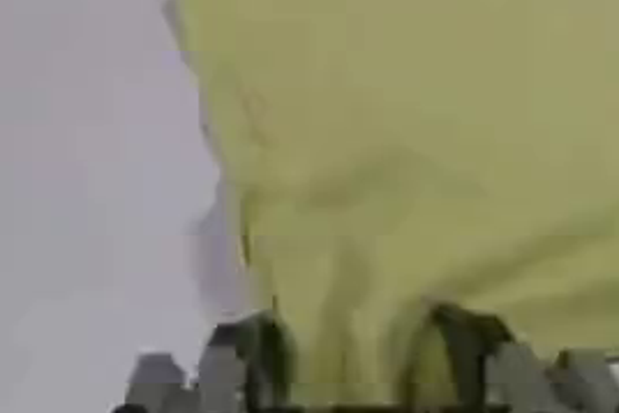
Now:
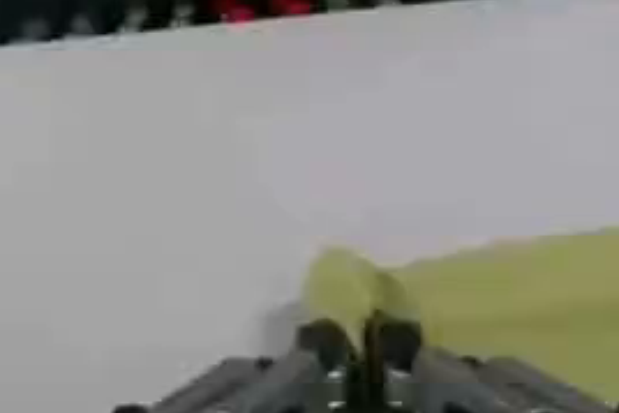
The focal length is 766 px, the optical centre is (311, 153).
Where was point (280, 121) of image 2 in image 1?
[116, 5]
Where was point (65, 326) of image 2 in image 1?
out of view
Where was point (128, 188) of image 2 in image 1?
[0, 47]
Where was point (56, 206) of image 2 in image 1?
out of view
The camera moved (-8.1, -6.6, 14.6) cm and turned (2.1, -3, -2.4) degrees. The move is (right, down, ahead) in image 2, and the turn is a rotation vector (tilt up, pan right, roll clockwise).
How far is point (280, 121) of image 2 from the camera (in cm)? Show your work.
Match in image 1: (116, 5)
Lens distortion: small
With the camera's turn undone = (116, 5) rotated by (-2.1, 3, 2.4) degrees = (165, 28)
Shift in x = 165 - 280 = -115 px
Pixels from centre = 165 - 311 = -146 px
Depth = (focal length · move right - pixels from centre · move ahead) / shift = (766 · (-8.1) - (-146) · 14.6) / (-115) = (-6204.6 - (-2131.6)) / (-115) = -4073 / (-115) = 35.4 cm
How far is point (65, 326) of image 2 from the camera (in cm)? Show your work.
Match in image 1: out of view, so can't triangulate
Depth ≈ 23.9 cm
